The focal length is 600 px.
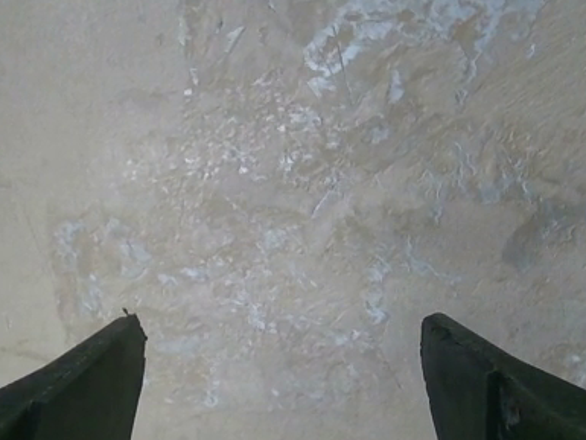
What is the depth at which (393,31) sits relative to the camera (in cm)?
17.3

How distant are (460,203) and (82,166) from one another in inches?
5.48

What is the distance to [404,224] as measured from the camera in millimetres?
186

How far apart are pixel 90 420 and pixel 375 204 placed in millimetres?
110

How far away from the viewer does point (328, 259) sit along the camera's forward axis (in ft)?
0.652

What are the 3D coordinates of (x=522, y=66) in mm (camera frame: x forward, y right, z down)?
(163, 61, -41)

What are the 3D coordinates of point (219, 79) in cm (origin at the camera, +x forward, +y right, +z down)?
(19.6, -2.4, -4.5)

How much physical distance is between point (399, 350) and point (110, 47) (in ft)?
0.470

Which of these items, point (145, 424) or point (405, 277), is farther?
point (145, 424)

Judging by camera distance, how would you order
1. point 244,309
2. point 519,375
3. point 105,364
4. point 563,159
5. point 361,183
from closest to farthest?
point 519,375, point 105,364, point 563,159, point 361,183, point 244,309

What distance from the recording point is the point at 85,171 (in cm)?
22.7

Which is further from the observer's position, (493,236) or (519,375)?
(493,236)

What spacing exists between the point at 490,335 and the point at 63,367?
0.129m

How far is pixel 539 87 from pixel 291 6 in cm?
7.5

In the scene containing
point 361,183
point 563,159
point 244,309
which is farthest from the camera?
point 244,309

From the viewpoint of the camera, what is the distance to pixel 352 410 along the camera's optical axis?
0.210m

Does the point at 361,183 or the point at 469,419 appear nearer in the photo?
the point at 469,419

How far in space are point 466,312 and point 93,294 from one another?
0.147 metres

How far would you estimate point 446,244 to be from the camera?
18.3cm

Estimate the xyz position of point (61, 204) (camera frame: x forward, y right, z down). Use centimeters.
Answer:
(23.6, -9.2, -0.6)

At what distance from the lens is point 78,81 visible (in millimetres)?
218

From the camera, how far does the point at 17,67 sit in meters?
0.226

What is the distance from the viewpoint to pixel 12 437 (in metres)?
0.079
